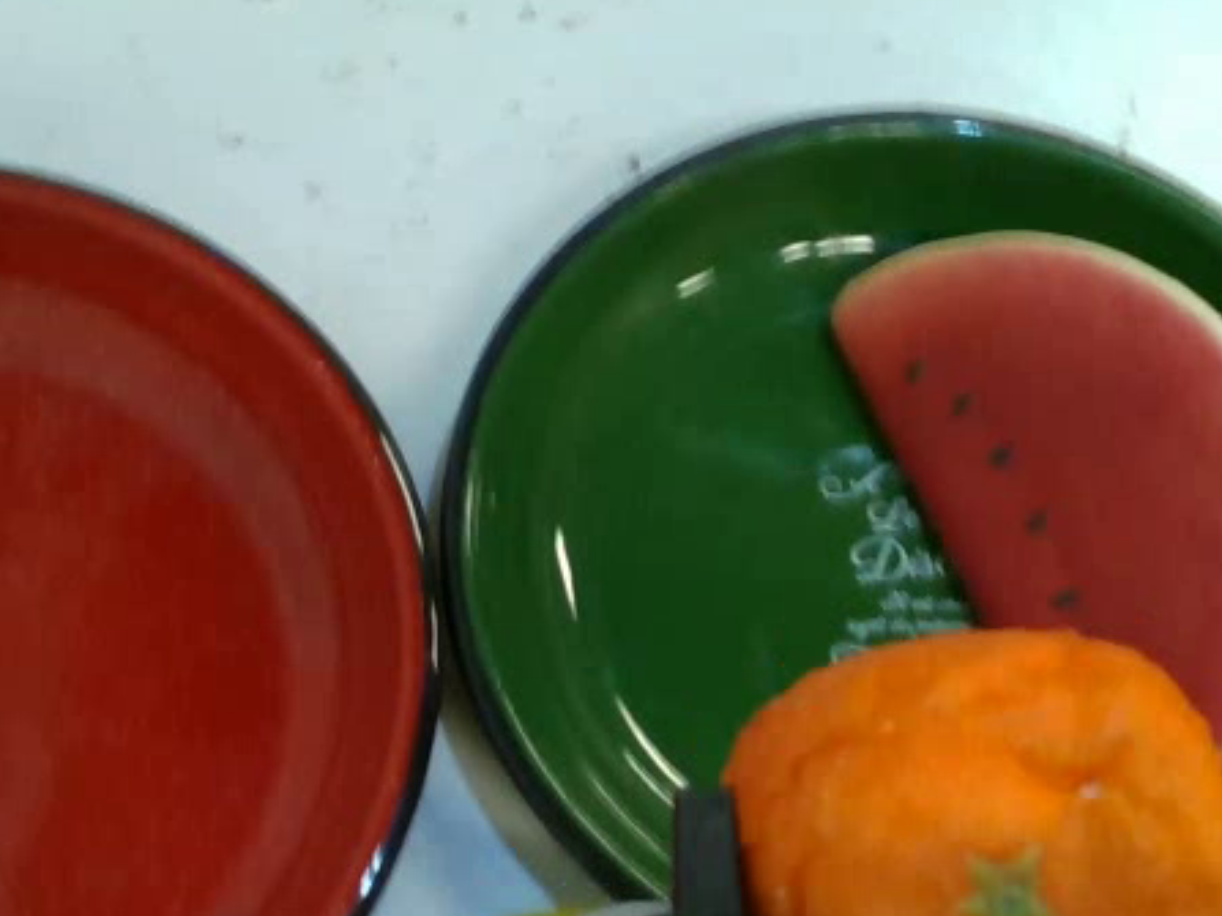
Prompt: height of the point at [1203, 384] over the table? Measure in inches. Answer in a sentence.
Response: It's 2.0 inches up.

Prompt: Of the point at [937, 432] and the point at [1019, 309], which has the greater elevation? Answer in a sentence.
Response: The point at [1019, 309] is higher.

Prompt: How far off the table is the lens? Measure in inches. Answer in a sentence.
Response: The camera is at 14.6 inches.

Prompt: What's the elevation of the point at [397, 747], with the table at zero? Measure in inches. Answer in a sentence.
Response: It's 1.2 inches up.

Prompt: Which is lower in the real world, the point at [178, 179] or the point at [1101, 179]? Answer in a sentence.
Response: It's the point at [178, 179].

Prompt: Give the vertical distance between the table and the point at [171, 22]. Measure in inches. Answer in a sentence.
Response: It's 0.0 inches up.

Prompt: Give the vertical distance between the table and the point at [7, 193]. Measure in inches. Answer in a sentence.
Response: Its height is 1.4 inches.

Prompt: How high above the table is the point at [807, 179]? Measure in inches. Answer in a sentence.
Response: It's 0.9 inches up.

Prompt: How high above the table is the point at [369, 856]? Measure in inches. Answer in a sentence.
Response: Its height is 1.3 inches.

